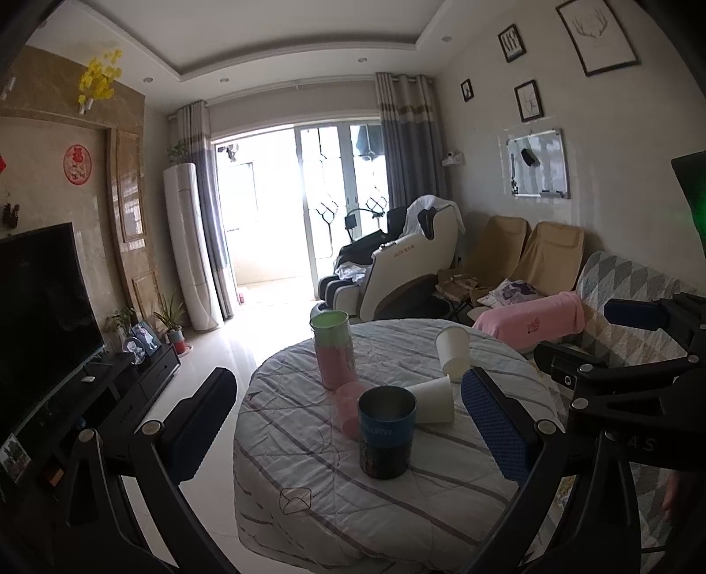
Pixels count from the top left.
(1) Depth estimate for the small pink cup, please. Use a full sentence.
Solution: The distance between the camera and the small pink cup comes out to 0.35 m.
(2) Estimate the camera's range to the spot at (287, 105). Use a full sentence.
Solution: As far as I can tell, the spot at (287, 105) is 2.43 m from the camera.
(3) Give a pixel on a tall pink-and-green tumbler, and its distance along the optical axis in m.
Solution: (334, 349), 0.44 m
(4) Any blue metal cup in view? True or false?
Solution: True
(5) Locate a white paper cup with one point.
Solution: (432, 400)
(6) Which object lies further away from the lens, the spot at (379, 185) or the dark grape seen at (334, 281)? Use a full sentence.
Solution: The camera can't see the dark grape from here.
